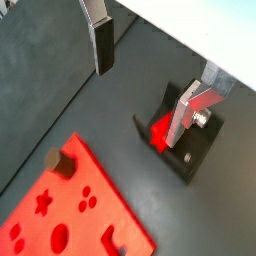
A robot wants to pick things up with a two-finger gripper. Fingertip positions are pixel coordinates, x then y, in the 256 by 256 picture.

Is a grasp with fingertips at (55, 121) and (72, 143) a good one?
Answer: No

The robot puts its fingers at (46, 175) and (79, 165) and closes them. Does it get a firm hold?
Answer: Yes

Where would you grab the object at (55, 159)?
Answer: [[56, 182], [69, 148]]

